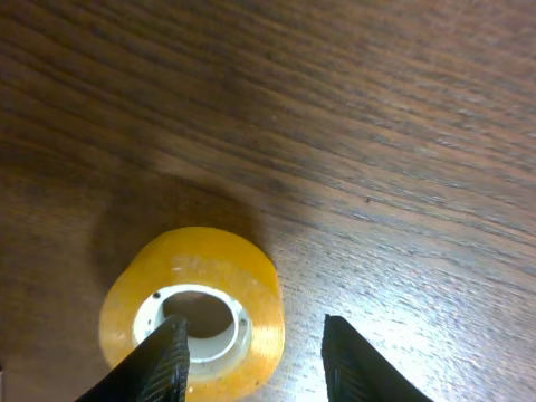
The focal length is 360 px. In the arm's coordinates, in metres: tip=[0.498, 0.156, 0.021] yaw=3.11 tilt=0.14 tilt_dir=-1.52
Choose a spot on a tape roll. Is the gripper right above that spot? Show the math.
Tape roll: at (201, 260)
Going straight down, the gripper lands at: (256, 312)
Gap right in the picture: about -0.016 m
Gap up in the picture: about 0.015 m
Picture right, in the arm's axes = (cos(yaw), sin(yaw)) = (cos(3.11), sin(3.11)) = (-1.000, 0.032)
Picture up, in the arm's axes = (-sin(yaw), cos(yaw)) = (-0.032, -1.000)
Move = gap right * picture right + gap up * picture up = -0.016 * (-1.000, 0.032) + 0.015 * (-0.032, -1.000) = (0.016, -0.016) m
Goal = tip + move = (0.498, 0.156) + (0.016, -0.016) = (0.514, 0.140) m
Length of the move = sqrt(0.016^2 + (-0.016)^2) = 0.023 m
Lined up (within 0.02 m)? 0.023 >= 0.02, so no
